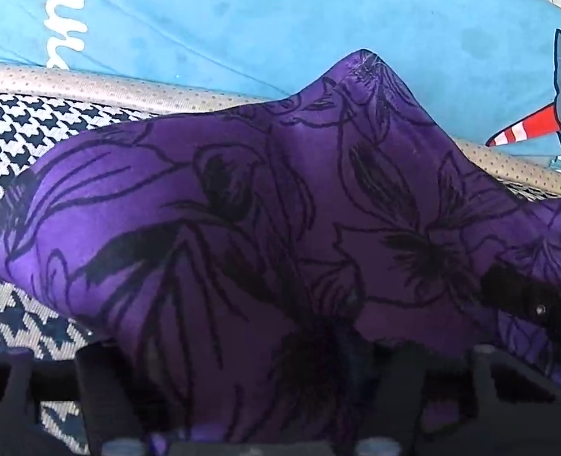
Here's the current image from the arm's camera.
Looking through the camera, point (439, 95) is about 35 centimetres away.
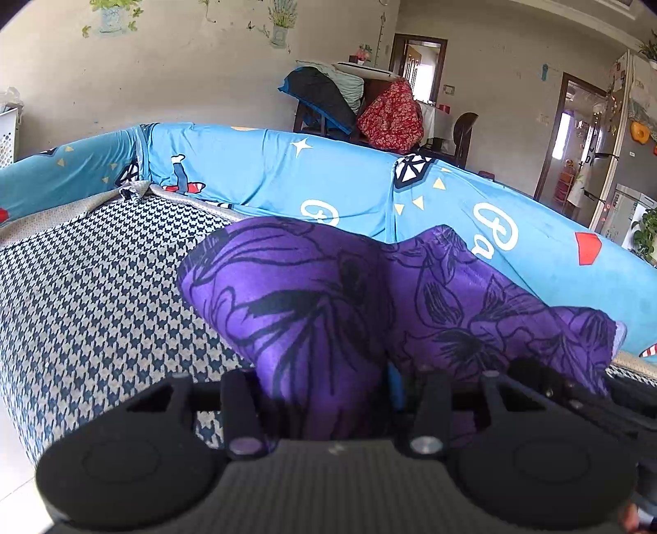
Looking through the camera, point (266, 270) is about 12 centimetres away.
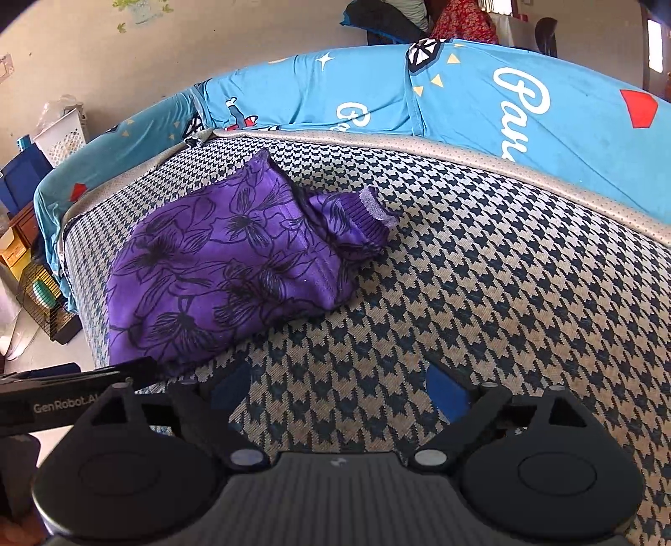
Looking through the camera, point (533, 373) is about 19 centimetres away.
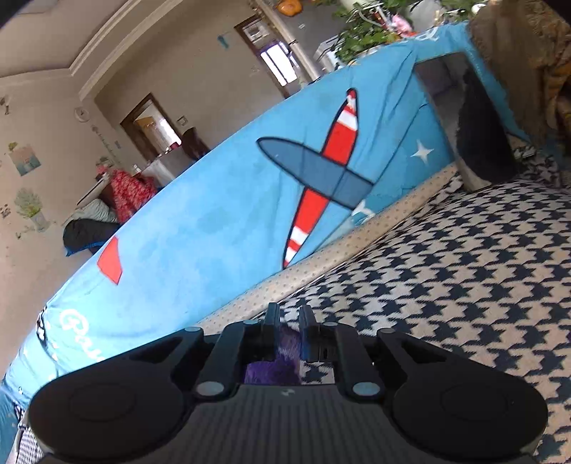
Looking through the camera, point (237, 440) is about 4 centimetres away.
